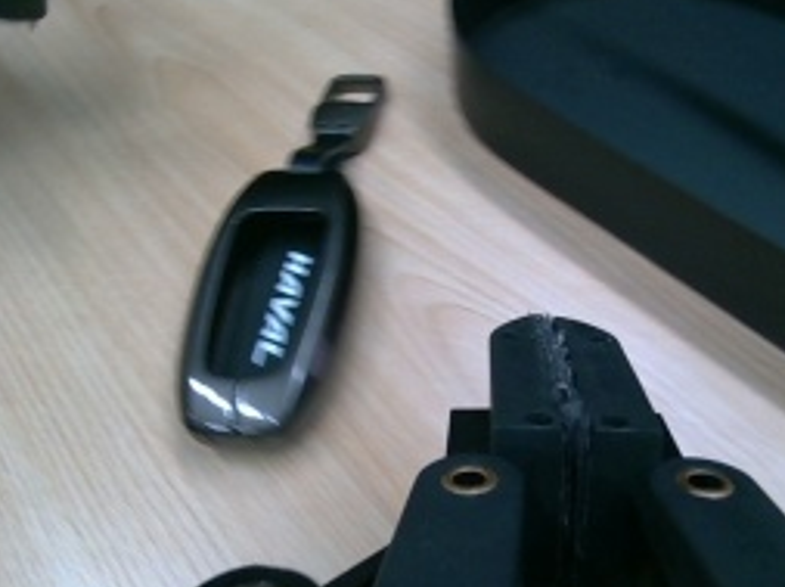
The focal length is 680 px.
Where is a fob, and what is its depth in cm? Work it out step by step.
Pixel: (277, 271)
Edges: (214, 238), (350, 272)
Size in the image = sqrt((350 - 214)**2 + (272 - 238)**2) = 140 px
True size ~ 3.7 cm
Depth = focal length * true size / size in the image = 680 * 3.7 / 140 = 18.0 cm
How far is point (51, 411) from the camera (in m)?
0.166
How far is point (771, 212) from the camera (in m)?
0.202
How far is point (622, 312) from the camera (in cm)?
18.2
